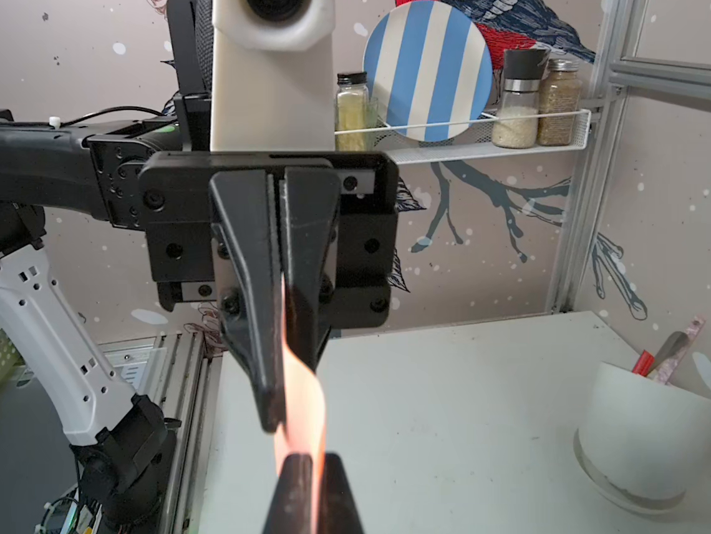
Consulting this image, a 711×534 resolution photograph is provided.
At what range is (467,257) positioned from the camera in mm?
853

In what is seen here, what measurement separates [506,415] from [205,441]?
1.445 feet

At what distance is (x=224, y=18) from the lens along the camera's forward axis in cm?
11.7

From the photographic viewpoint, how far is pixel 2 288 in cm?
35.3

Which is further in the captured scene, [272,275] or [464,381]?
[464,381]

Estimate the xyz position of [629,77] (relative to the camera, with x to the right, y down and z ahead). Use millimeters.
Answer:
(419, -276, 682)

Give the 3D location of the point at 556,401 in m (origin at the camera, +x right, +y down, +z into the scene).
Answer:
(0.295, 0.185, 0.683)

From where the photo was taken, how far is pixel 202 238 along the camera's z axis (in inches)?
6.29

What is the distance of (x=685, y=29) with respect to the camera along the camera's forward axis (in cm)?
61.5

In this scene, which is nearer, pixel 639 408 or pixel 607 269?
pixel 639 408

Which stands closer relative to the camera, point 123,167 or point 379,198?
point 379,198

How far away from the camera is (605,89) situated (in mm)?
728

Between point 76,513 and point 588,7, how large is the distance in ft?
3.223

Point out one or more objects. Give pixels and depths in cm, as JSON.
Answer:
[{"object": "white cup", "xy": [642, 442], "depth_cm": 50.3}]

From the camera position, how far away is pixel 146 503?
0.494 meters

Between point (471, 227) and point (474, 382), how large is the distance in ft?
0.880

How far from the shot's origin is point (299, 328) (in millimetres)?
111

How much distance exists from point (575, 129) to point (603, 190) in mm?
199
